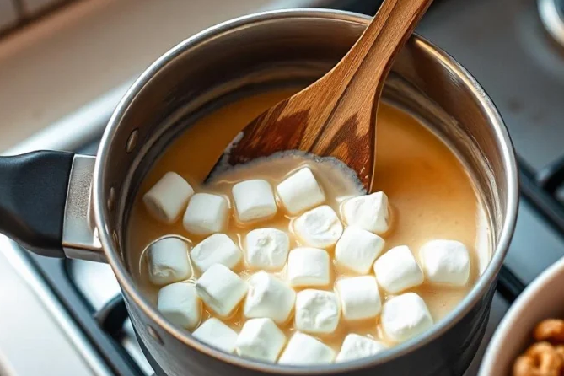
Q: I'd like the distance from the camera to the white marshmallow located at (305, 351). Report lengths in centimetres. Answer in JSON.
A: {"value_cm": 51.7}
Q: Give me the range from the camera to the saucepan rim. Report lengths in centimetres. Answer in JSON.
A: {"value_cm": 45.6}
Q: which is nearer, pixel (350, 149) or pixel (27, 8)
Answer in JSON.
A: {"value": "pixel (350, 149)"}
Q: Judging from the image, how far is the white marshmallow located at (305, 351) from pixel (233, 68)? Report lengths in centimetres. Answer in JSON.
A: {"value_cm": 14.0}
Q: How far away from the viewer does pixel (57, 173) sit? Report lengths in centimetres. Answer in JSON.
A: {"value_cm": 50.7}
